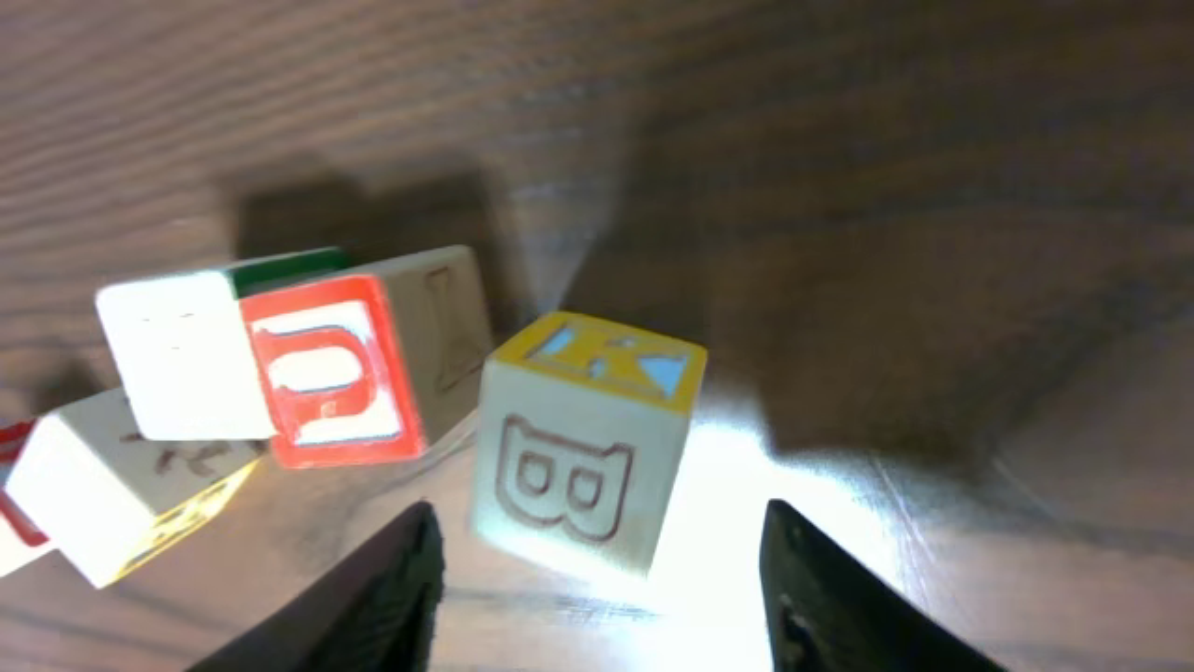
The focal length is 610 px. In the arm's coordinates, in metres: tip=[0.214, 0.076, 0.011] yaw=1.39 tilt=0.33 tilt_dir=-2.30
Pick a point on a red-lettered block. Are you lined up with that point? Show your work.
Red-lettered block: at (370, 338)
Going straight down, the gripper lands at: (590, 555)
Gap right in the picture: about -0.034 m
Gap up in the picture: about 0.034 m
Picture right, in the arm's axes = (cos(yaw), sin(yaw)) = (cos(1.39), sin(1.39)) = (0.180, 0.984)
Picture up, in the arm's axes = (-sin(yaw), cos(yaw)) = (-0.984, 0.180)
Move = gap right * picture right + gap up * picture up = -0.034 * (0.180, 0.984) + 0.034 * (-0.984, 0.180) = (-0.040, -0.027) m
New position = tip + move = (0.214, 0.076) + (-0.040, -0.027) = (0.174, 0.049) m
Length of the move = sqrt((-0.040)^2 + (-0.027)^2) = 0.048 m
Lined up (within 0.02 m)? 0.048 >= 0.02, so no
